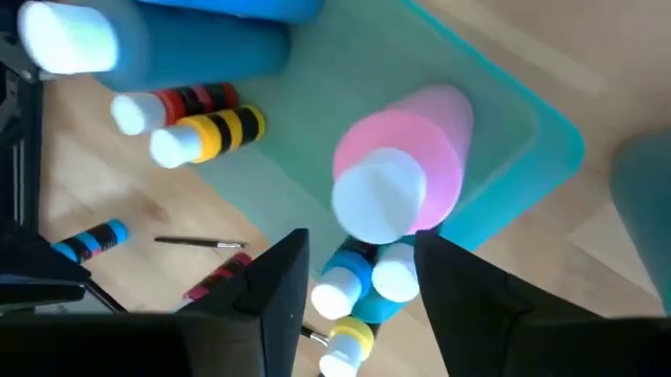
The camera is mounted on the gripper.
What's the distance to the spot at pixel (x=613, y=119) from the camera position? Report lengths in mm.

203mm

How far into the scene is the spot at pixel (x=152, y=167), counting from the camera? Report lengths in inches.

15.0in

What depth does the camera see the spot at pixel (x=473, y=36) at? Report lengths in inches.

8.5in

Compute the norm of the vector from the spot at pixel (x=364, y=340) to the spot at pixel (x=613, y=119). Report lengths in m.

0.215m

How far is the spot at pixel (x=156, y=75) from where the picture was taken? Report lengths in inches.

6.3in

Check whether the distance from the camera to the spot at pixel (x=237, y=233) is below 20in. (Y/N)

Y

